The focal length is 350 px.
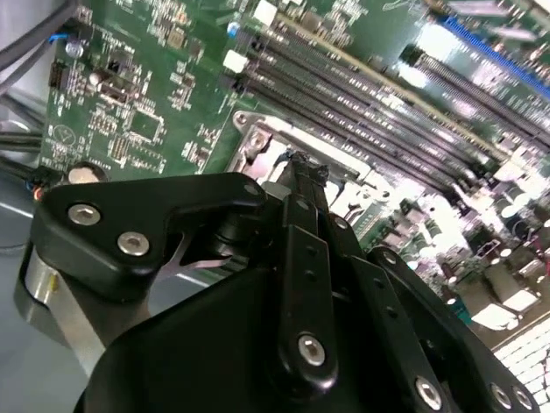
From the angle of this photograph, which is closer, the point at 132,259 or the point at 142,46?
the point at 132,259

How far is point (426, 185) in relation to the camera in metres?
0.196

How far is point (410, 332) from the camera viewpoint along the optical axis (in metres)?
0.080

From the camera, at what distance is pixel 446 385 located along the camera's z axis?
86 millimetres

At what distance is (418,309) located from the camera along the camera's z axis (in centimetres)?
10.1

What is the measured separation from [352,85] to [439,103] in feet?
0.152

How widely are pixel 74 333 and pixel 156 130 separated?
0.141 metres

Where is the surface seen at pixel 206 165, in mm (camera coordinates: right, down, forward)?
(-40, -24, 200)

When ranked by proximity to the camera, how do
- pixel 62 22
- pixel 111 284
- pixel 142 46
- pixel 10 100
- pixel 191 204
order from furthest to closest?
pixel 10 100 > pixel 142 46 > pixel 62 22 > pixel 191 204 > pixel 111 284

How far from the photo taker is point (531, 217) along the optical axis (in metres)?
0.209

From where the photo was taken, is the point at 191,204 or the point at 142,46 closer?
the point at 191,204

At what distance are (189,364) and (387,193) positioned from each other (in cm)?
17.0

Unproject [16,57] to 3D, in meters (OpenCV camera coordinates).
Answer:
(-0.101, -0.058, 0.134)

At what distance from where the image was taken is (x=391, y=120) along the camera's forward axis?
0.178 meters

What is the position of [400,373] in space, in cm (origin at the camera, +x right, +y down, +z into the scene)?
(2.4, 3.2, 6.6)

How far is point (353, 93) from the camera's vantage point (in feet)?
0.558

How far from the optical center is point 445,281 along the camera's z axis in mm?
242

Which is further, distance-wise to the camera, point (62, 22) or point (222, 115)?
point (222, 115)

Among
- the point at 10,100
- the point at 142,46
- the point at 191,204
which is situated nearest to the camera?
the point at 191,204

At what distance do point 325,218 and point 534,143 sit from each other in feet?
0.419

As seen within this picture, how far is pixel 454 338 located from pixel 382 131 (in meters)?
0.118

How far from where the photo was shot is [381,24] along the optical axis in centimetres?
15.6

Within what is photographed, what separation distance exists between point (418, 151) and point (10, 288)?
0.752ft
